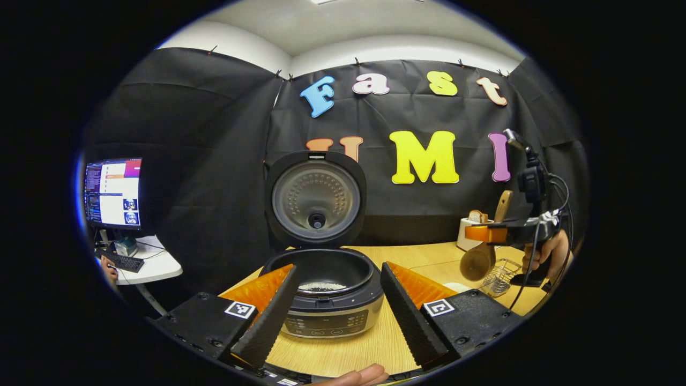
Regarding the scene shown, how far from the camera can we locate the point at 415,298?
0.254 feet

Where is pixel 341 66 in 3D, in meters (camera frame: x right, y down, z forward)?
(-0.001, -0.988, 0.850)

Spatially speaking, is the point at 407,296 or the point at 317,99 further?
the point at 317,99

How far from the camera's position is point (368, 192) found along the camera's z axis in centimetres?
79.8

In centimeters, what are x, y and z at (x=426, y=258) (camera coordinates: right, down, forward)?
(34.5, 29.5, 58.3)

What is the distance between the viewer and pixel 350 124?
836mm

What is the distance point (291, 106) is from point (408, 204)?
3.151ft

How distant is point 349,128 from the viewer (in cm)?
83.9

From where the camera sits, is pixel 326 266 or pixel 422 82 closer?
pixel 326 266

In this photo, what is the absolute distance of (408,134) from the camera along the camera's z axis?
0.736 meters

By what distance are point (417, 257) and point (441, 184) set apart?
1.273 feet

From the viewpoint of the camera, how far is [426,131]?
704mm

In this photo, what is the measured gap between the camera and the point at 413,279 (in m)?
0.103

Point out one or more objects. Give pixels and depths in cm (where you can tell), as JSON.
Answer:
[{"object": "wire chopstick holder", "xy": [499, 274]}, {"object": "little white rice", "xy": [321, 287]}, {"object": "wooden spoon", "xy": [478, 261]}, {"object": "monitor", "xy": [112, 190]}, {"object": "rice cooker", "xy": [327, 308], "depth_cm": 15.9}]

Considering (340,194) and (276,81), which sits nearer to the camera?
(340,194)

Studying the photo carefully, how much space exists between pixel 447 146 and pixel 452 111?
0.241m

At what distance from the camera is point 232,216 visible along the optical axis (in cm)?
75.7

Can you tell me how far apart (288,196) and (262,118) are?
861 mm
